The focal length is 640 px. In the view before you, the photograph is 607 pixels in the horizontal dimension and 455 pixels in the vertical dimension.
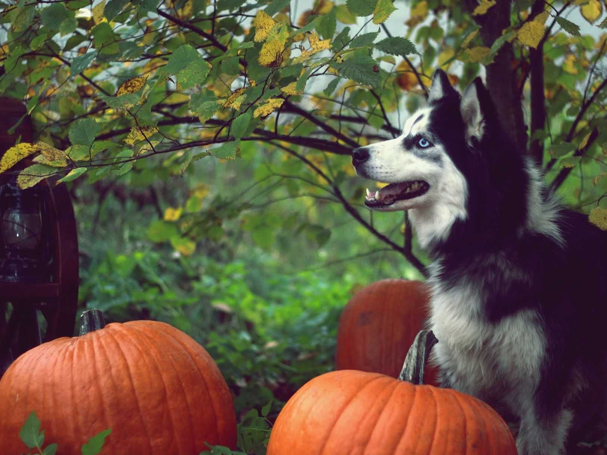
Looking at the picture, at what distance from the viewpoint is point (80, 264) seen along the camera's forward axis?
15.0ft

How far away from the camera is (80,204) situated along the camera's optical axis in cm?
517

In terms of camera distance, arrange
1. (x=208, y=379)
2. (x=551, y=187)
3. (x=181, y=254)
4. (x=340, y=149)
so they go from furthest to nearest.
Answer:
1. (x=181, y=254)
2. (x=340, y=149)
3. (x=551, y=187)
4. (x=208, y=379)

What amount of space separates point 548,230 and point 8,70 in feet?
6.40

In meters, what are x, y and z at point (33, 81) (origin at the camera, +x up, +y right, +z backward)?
(0.57, -1.05, -2.49)

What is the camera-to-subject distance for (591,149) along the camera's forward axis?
3.05m

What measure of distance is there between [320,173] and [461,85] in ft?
3.07

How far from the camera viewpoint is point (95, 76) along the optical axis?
3220 millimetres

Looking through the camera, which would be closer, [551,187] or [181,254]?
[551,187]

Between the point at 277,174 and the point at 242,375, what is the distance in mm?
1162

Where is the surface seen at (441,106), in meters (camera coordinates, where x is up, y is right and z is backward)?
(0.45, 0.51, -2.40)

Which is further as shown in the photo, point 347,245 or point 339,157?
point 347,245

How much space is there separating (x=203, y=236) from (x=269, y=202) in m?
0.46

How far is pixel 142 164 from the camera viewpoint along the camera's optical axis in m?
3.00

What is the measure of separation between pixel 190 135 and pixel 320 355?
1.59 metres

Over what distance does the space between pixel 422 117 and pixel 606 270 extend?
88cm

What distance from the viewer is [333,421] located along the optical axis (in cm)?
174

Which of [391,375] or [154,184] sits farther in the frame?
[154,184]

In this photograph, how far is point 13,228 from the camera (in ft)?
7.94

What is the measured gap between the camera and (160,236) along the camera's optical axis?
336cm

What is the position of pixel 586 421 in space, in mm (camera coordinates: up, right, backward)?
(-828, 1208, -2769)

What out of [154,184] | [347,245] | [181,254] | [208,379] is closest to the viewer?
[208,379]

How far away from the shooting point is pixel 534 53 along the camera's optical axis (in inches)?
115
